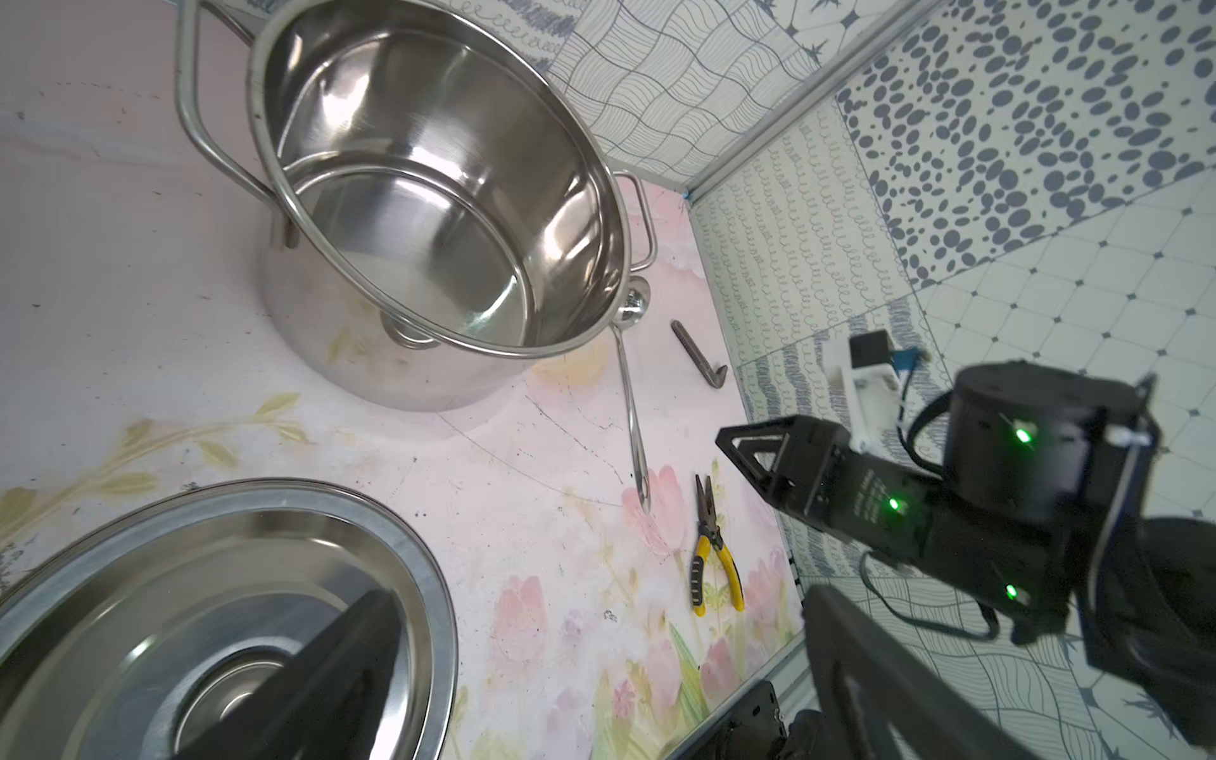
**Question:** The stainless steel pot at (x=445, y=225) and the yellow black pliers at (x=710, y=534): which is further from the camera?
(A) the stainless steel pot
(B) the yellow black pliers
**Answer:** (B) the yellow black pliers

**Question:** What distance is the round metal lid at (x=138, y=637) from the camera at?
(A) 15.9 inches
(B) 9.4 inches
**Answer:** (B) 9.4 inches

